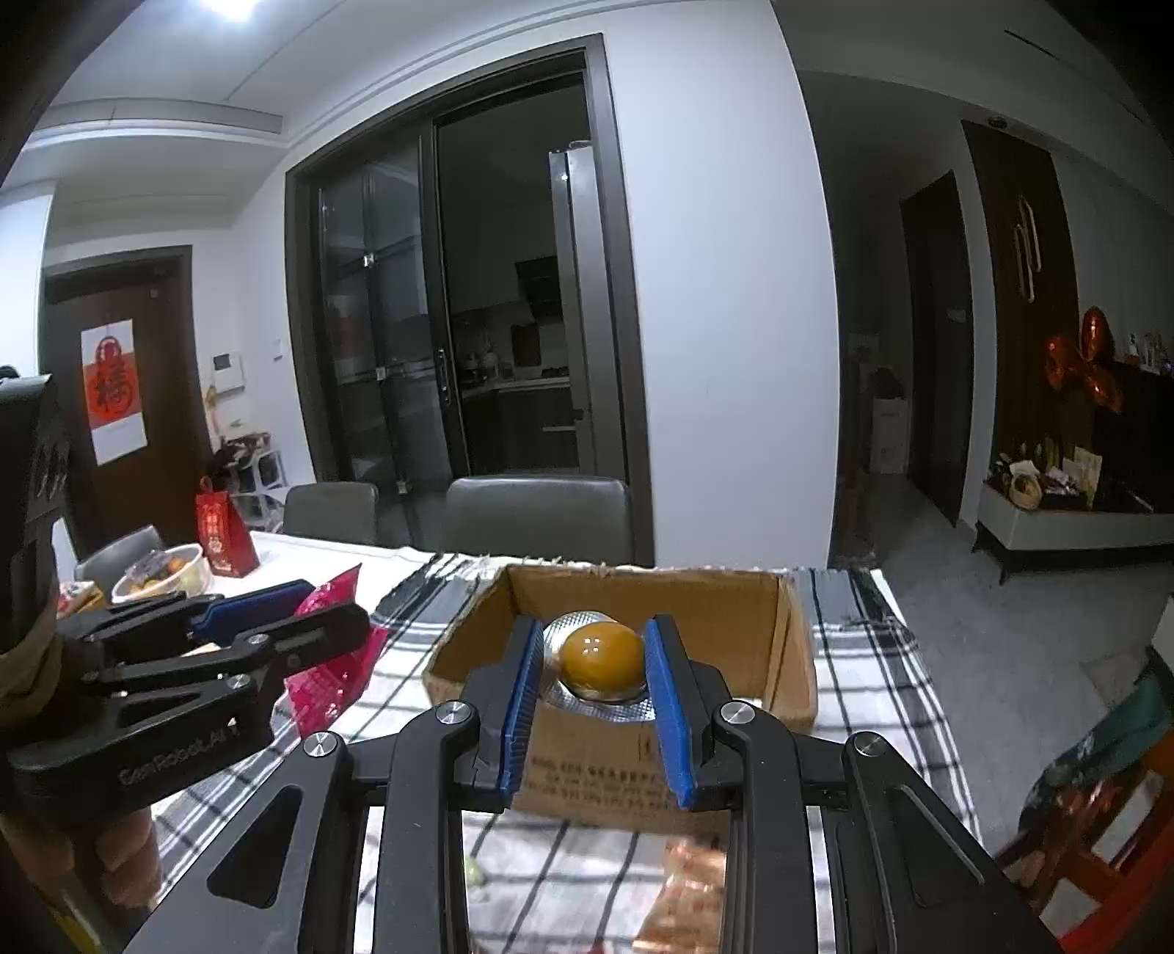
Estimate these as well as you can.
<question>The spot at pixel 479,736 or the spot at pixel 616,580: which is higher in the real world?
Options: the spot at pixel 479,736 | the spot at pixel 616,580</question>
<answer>the spot at pixel 479,736</answer>
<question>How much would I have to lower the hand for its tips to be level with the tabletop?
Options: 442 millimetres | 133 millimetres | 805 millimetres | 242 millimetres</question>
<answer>242 millimetres</answer>
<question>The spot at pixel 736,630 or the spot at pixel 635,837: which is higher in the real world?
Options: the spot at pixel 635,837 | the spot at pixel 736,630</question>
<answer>the spot at pixel 736,630</answer>
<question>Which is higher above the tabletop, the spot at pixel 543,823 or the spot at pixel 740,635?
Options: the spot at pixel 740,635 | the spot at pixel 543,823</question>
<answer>the spot at pixel 740,635</answer>
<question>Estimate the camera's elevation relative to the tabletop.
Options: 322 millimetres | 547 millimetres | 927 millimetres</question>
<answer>322 millimetres</answer>
